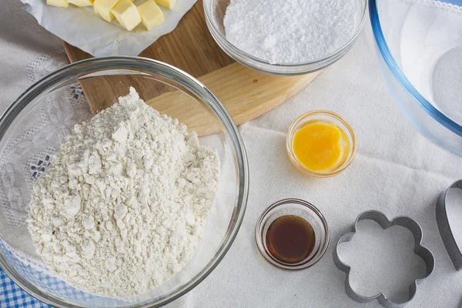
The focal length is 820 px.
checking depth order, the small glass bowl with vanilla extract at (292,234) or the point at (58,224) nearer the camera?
The point at (58,224)
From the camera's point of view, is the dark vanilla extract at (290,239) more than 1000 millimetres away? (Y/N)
N
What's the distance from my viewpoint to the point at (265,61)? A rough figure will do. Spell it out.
Six hundred seventy-three millimetres
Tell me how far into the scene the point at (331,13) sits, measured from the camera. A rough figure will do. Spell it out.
Seven hundred two millimetres
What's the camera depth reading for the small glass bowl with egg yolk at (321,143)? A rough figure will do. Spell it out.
Seven hundred ten millimetres
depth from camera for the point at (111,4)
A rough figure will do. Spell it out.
Seven hundred sixteen millimetres
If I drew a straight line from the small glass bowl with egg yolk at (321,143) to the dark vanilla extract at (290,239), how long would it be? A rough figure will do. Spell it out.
Eighty-seven millimetres
